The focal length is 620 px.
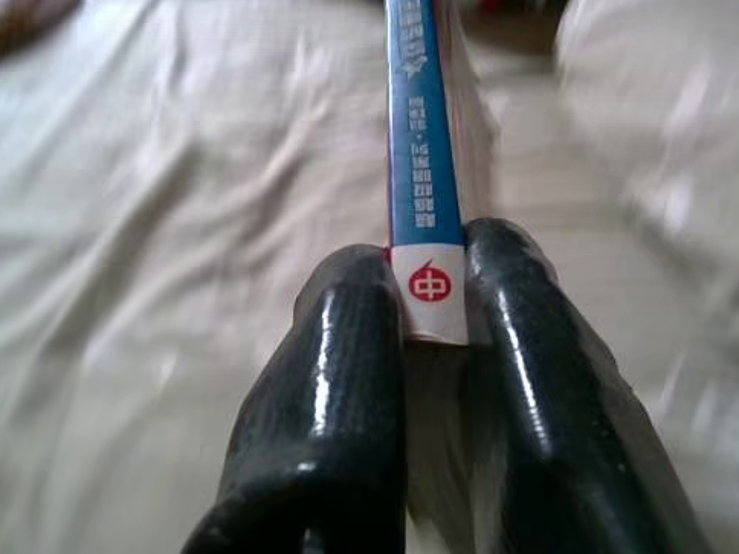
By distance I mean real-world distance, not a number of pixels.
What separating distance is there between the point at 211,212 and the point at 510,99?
0.955 feet

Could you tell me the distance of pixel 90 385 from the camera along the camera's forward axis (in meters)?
0.367

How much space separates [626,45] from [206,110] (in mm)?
395

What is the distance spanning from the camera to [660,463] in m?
0.062

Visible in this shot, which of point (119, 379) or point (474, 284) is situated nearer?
point (474, 284)

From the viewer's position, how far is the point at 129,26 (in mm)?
782

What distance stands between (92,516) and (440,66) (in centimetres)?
28.8

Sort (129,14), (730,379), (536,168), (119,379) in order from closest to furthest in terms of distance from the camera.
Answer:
(730,379) → (119,379) → (536,168) → (129,14)

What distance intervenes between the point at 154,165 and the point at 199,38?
0.274m

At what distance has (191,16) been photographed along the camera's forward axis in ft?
2.570

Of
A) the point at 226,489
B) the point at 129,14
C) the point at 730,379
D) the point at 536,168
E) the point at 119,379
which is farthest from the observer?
the point at 129,14

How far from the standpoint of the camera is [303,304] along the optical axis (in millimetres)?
73

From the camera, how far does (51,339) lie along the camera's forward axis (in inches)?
15.71

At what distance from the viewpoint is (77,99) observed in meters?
0.652

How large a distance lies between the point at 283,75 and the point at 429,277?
613mm

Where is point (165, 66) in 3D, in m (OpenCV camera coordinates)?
(-0.235, -0.242, 0.689)

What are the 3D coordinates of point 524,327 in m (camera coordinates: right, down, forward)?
(0.017, 0.005, 0.066)

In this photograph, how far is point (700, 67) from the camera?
37.6 cm

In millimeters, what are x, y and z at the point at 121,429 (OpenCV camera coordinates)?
(-136, 83, 342)

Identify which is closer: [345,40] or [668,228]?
[668,228]

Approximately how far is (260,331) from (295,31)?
470mm

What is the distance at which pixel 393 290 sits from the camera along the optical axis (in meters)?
0.074
